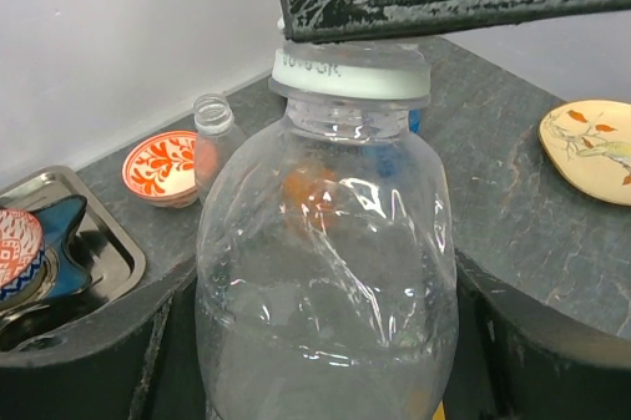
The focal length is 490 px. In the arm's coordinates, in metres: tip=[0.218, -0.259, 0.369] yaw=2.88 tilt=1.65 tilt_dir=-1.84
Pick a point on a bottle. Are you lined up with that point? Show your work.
Bottle: at (327, 322)
Where the gripper would land if lowered straight down: below the picture
Error right in the picture ≈ 0.001 m
Error up in the picture ≈ -0.047 m (measured in the arm's xy plane; from this camera angle, the point appears above the landing spot)
Picture right, in the arm's axes = (cos(yaw), sin(yaw)) = (cos(2.88), sin(2.88)) = (-0.966, 0.259)
Picture up, in the arm's axes = (-sin(yaw), cos(yaw)) = (-0.259, -0.966)
Move = error right × picture right + error up × picture up = 0.001 × (-0.966, 0.259) + (-0.047) × (-0.259, -0.966) = (0.011, 0.046) m
Goal = tip + move = (0.218, -0.259) + (0.011, 0.046) = (0.229, -0.213) m
Distance to move = √(0.011² + 0.046²) = 0.047 m
Lined up (within 0.02 m)? 0.047 ≥ 0.02, so no
